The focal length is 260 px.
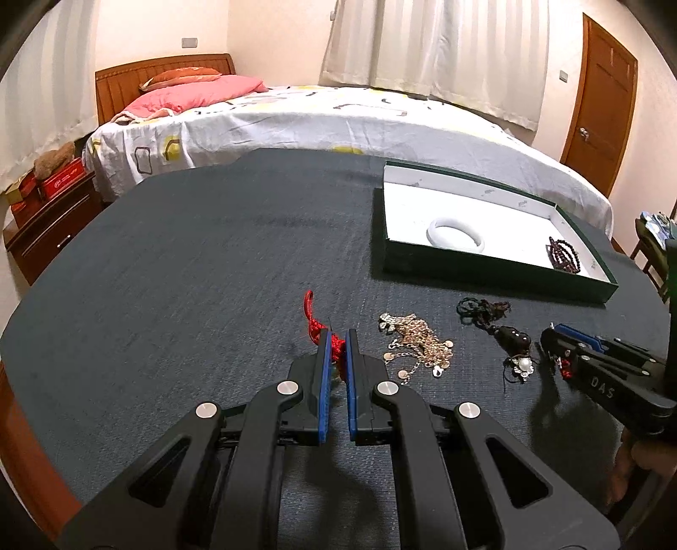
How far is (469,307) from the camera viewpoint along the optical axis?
19.9 centimetres

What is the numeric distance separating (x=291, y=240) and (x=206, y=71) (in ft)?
4.781

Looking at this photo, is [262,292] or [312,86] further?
[312,86]

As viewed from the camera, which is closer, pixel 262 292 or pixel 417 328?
pixel 417 328

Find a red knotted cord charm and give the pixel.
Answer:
(335,343)

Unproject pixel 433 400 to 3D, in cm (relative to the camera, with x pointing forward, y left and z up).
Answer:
(14.4, -6.0, -8.0)

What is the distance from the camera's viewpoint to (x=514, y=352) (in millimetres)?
164

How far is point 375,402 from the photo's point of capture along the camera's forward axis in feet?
0.232

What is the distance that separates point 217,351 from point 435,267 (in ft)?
0.604

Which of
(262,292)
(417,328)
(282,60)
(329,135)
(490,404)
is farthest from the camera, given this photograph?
(282,60)

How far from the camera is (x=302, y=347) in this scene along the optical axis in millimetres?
170

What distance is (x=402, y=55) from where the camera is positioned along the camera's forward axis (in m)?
1.281

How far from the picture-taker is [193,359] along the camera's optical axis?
6.04 inches

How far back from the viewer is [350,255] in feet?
0.796

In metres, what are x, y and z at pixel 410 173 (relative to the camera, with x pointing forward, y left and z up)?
(0.359, -0.107, 0.149)

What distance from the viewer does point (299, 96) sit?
958mm

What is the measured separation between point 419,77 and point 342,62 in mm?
557

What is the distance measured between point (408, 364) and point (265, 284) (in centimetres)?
12.8
